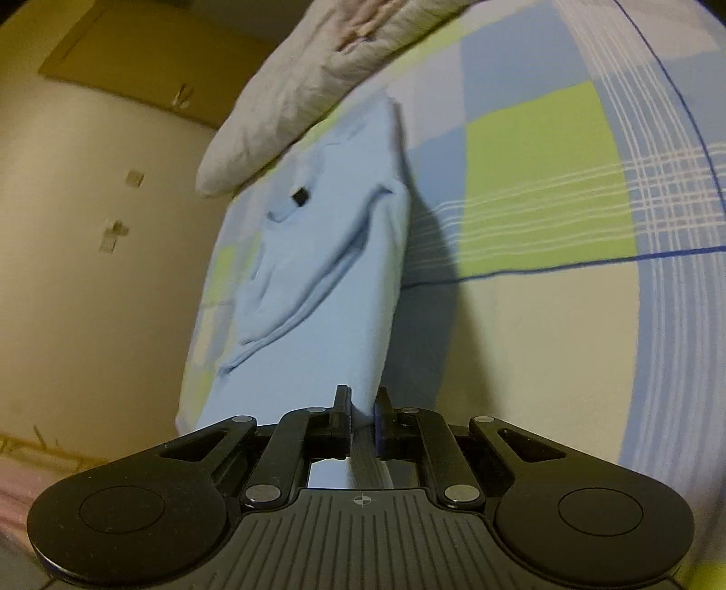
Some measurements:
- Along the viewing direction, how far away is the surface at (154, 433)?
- 59 in
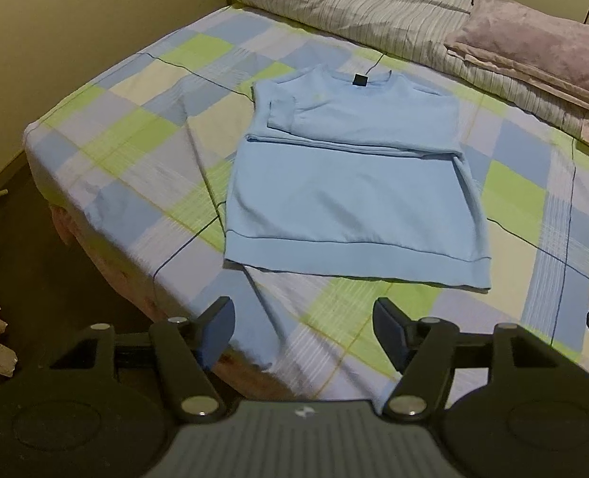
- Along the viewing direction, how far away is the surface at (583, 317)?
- 18 in
